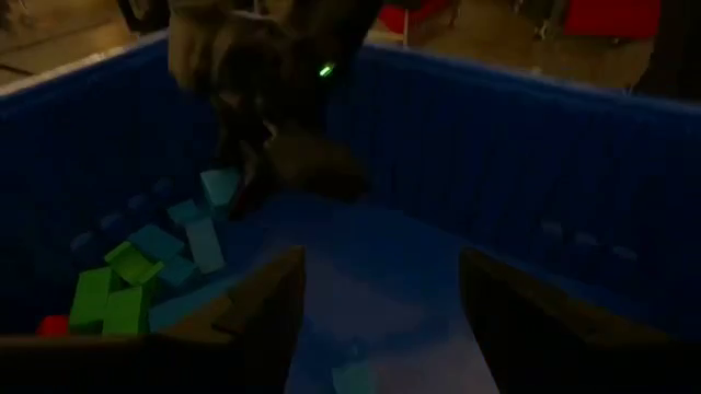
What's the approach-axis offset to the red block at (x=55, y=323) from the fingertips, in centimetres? approximately 16 centimetres
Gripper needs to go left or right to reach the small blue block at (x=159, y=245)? left
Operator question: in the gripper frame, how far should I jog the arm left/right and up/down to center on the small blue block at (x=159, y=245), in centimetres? left: 22 centimetres; down: 12 centimetres
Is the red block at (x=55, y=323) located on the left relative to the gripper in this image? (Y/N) Y
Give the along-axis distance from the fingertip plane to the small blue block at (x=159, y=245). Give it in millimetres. approximately 236 millimetres
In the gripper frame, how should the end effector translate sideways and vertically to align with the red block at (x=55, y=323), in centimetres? left: 28 centimetres; down: 16 centimetres
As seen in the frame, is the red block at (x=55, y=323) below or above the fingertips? below
